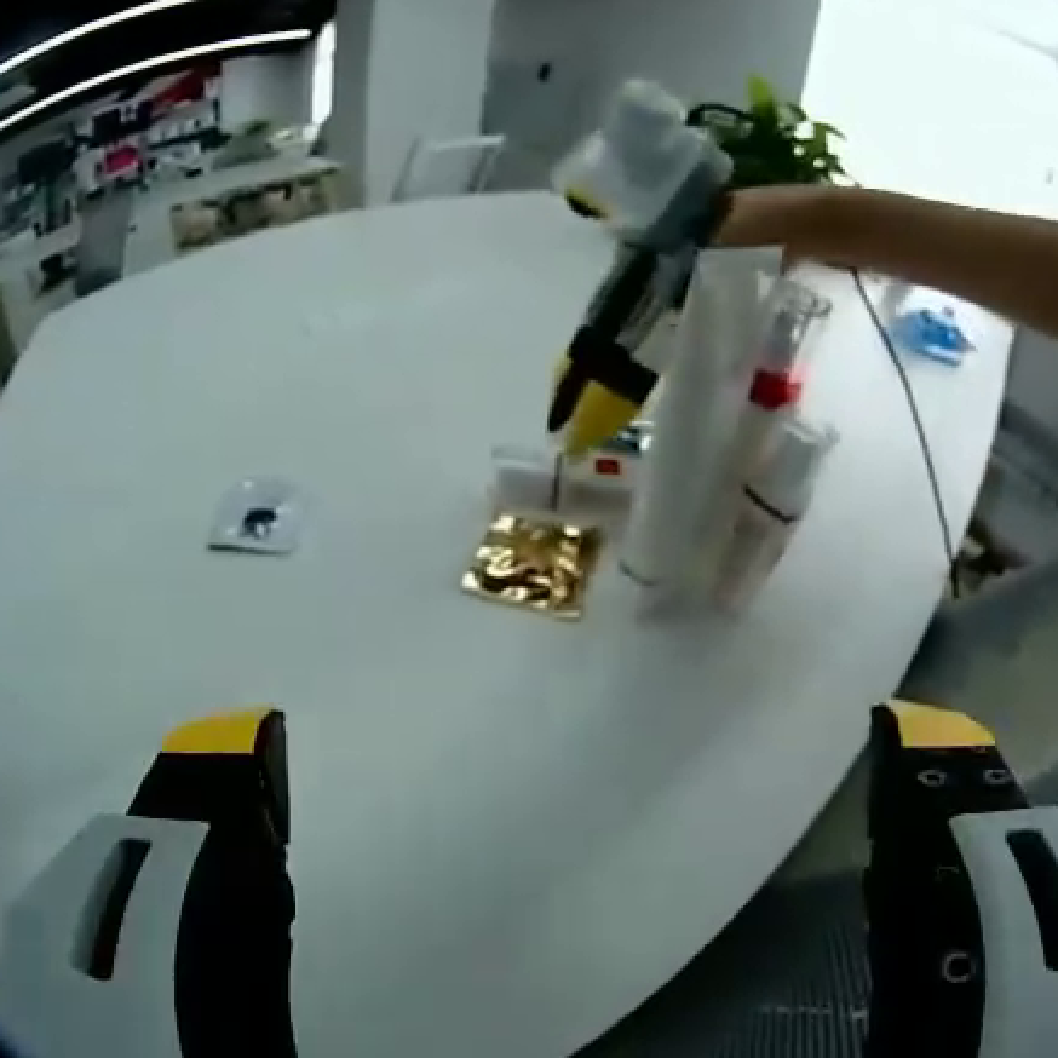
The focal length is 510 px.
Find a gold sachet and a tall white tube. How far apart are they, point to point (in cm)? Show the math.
Gold sachet: pixel (531, 565), depth ≈ 27.9 cm
Tall white tube: pixel (696, 420), depth ≈ 17.5 cm
Difference across the image ≈ 9.1 cm
Depth difference = 27.9 - 17.5 = 10.4 cm
Total distance = sqrt(difference across the image^2 + depth difference^2) = sqrt(9.1^2 + 10.4^2) = 13.8 cm
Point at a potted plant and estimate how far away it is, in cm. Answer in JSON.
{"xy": [766, 136], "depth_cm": 77.1}
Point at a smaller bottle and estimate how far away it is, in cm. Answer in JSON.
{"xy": [780, 504], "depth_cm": 20.9}
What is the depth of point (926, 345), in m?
0.64
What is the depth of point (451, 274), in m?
0.61
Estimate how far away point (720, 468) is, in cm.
20.6
